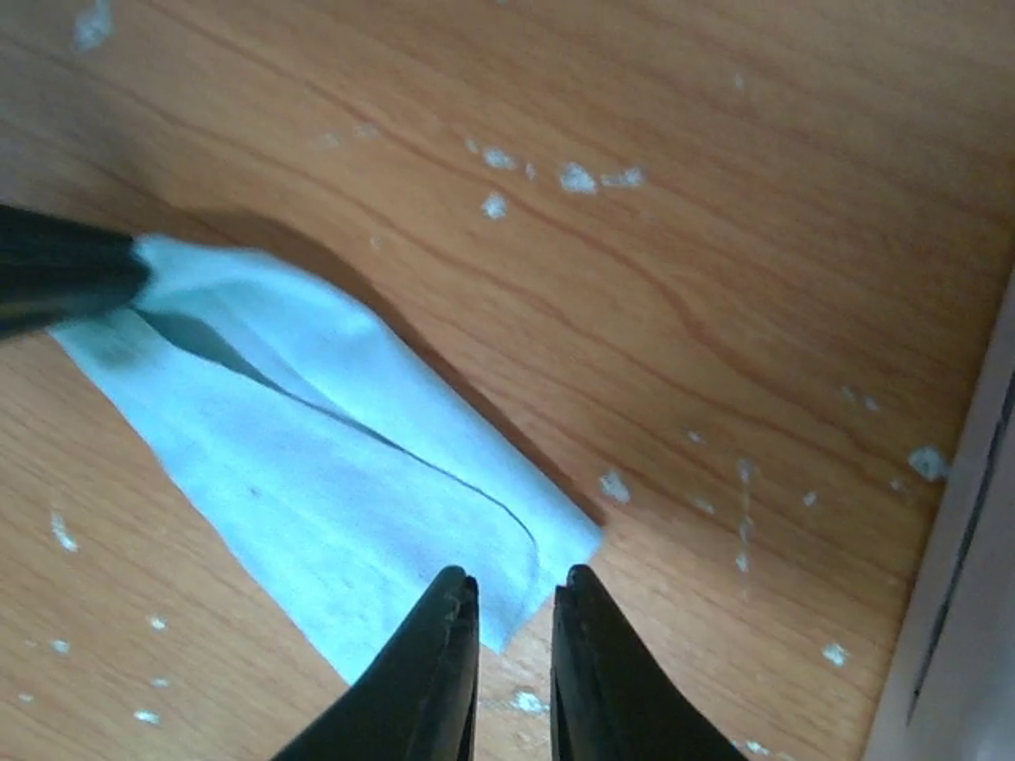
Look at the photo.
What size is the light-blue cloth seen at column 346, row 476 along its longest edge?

10.9 cm.

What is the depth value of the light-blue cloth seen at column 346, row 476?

13.6 cm.

